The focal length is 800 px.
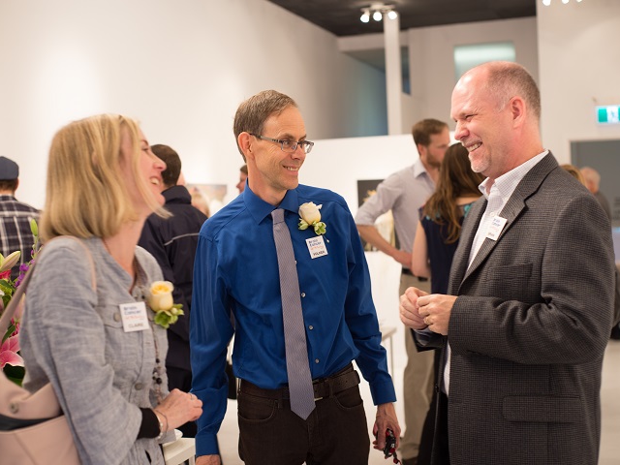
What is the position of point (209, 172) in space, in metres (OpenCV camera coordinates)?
(-1.14, -0.68, 9.03)

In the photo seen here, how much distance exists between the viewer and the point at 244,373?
2.41m

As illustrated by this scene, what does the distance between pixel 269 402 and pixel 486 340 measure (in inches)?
27.1

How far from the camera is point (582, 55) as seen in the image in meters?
10.7

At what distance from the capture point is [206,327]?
245 cm

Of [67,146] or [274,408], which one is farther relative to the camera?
[274,408]

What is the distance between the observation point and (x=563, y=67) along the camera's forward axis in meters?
10.8

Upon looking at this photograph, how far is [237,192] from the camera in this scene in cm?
952

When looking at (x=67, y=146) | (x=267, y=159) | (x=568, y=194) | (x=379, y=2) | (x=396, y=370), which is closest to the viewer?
(x=67, y=146)

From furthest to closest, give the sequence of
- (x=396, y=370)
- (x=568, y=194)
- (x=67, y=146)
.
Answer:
(x=396, y=370) → (x=568, y=194) → (x=67, y=146)

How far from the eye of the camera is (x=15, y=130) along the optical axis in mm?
5906

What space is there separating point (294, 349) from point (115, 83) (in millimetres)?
5371

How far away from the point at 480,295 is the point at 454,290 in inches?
7.6

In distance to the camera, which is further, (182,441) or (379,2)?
(379,2)

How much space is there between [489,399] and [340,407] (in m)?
0.48

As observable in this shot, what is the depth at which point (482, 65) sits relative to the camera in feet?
7.62

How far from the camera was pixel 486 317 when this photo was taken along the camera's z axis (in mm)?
2048

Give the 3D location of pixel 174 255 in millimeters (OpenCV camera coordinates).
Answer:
(-704, 119, 4142)

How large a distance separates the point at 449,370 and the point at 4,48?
4.75 metres

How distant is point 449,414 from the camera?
2.24 metres

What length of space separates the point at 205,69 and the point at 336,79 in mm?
4790

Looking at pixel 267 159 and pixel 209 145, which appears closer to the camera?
pixel 267 159

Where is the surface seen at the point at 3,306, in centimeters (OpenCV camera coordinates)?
(-93, 22, 239)
